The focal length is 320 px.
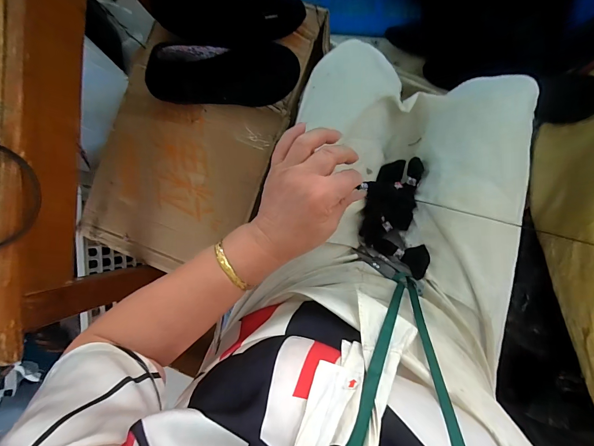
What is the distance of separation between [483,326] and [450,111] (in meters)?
0.281

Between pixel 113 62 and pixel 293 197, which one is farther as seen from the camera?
pixel 113 62

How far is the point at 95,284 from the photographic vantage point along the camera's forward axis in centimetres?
48.4

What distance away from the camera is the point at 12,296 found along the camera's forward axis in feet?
1.055

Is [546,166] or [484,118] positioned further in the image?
[546,166]

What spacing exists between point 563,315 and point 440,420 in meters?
0.593

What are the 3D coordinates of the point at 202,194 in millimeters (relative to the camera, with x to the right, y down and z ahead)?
(-171, -52, 578)

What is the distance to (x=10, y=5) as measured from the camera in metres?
0.320

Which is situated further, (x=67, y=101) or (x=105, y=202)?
(x=105, y=202)

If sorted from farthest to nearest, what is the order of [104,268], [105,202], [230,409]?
1. [104,268]
2. [105,202]
3. [230,409]

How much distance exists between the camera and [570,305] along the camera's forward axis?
0.598 m

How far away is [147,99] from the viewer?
583mm

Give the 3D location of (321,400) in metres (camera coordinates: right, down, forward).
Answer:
(0.015, 0.106, 0.192)

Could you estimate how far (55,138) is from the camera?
1.238ft

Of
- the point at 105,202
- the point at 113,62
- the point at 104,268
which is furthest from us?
the point at 113,62

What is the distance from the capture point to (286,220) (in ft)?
0.987

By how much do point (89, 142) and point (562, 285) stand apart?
107.4 cm

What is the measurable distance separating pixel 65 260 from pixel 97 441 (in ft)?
1.047

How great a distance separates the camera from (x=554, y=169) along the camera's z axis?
0.698 meters

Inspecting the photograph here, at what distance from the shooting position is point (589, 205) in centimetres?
58.2

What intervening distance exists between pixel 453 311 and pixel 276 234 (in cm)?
24.5

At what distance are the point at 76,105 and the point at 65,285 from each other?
0.241 metres

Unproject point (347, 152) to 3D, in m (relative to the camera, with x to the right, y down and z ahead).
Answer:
(0.050, -0.071, 0.322)
